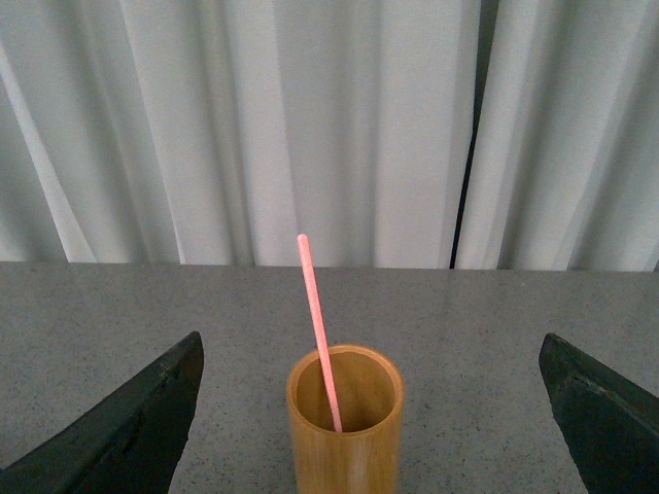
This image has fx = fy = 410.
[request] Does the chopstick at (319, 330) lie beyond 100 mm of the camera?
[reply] Yes
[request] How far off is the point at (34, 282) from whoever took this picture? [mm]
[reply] The point at (34, 282) sits about 638 mm away.
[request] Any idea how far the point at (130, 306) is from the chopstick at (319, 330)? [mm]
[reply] Roughly 390 mm in a straight line.
